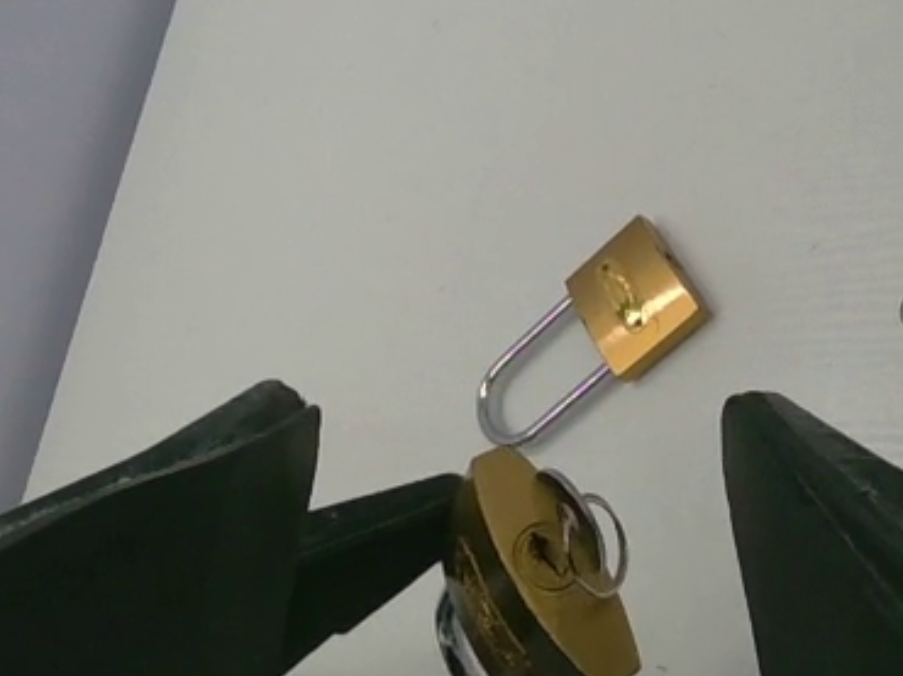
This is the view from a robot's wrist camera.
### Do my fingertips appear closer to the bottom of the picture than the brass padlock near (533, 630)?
no

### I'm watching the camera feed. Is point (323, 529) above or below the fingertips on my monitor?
below

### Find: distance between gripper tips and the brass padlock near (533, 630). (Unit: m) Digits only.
0.045

